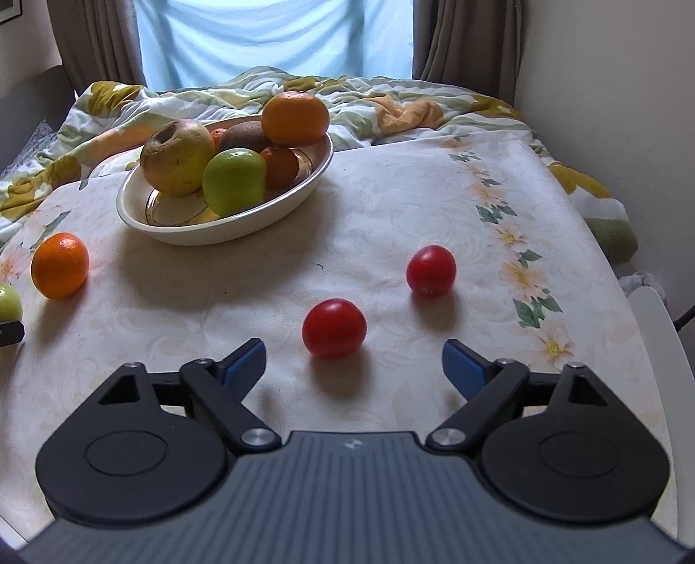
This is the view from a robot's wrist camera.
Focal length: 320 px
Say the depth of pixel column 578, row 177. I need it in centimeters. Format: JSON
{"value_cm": 44.2}
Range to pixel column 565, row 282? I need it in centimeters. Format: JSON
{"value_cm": 19.3}
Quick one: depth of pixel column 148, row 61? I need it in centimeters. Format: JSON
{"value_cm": 109.5}
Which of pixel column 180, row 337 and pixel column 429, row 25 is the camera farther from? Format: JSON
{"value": "pixel column 429, row 25"}
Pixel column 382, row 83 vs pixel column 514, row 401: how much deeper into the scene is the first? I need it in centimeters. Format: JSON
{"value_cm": 95.2}
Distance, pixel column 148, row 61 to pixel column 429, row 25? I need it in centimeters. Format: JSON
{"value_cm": 129.2}
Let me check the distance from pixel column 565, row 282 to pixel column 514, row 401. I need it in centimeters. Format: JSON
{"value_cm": 16.4}
